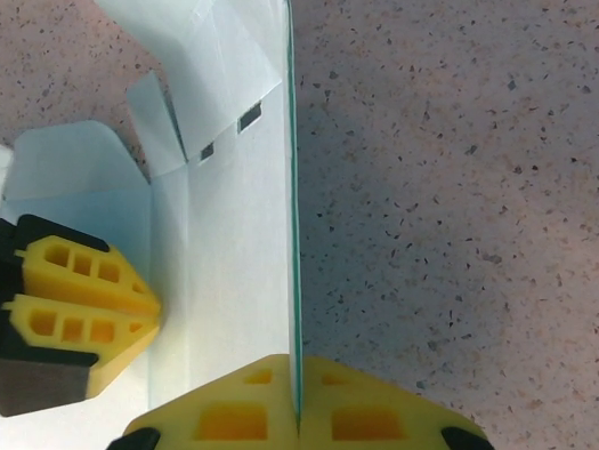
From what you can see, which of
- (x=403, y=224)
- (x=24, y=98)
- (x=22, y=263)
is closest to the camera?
(x=22, y=263)

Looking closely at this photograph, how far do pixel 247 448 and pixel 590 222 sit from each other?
173 mm

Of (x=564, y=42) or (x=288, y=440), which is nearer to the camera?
(x=288, y=440)

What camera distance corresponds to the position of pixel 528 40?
0.188 metres

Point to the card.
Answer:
(225,219)

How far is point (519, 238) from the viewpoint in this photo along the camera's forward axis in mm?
185

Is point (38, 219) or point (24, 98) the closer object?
point (38, 219)

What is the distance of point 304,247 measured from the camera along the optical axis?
20.9 cm

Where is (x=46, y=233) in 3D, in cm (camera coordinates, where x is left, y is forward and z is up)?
(10.7, 18.6, -0.4)

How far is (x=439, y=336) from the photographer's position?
19.0cm

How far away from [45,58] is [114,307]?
16.4 centimetres

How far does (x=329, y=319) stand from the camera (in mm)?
203

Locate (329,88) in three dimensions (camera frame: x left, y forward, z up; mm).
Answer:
(-14, 210, 65)

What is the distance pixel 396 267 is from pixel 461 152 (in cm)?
5.7

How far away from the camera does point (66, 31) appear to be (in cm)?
25.5

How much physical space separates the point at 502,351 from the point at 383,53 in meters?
0.139

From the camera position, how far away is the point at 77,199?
244 millimetres

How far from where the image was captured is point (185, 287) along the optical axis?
0.206m
